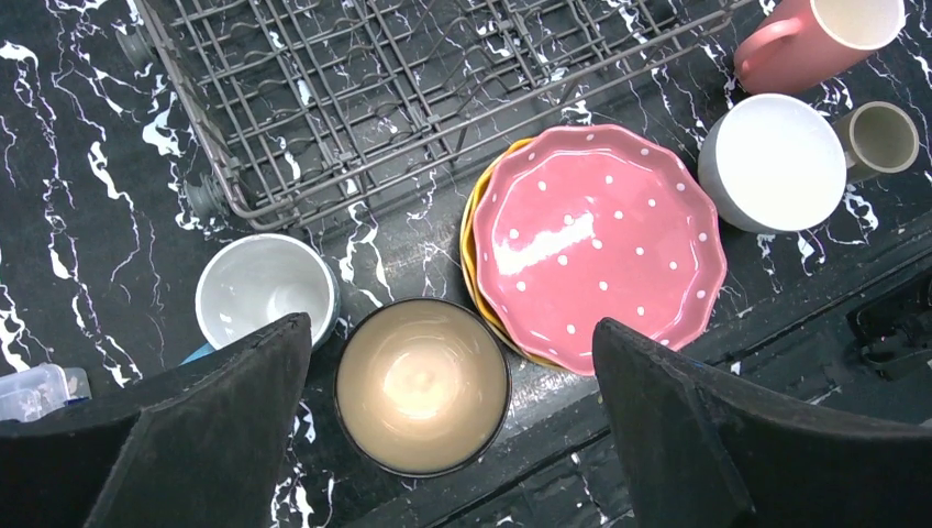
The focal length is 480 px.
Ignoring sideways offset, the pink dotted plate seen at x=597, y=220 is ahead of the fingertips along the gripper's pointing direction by 7.4 inches.
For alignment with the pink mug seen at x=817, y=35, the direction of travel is right.
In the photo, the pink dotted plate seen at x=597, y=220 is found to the right of the gripper.
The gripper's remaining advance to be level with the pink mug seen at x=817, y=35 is 11.7 inches.
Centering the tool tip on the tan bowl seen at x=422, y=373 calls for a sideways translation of 1.0 inches left.
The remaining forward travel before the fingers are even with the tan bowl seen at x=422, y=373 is 3.9 inches.
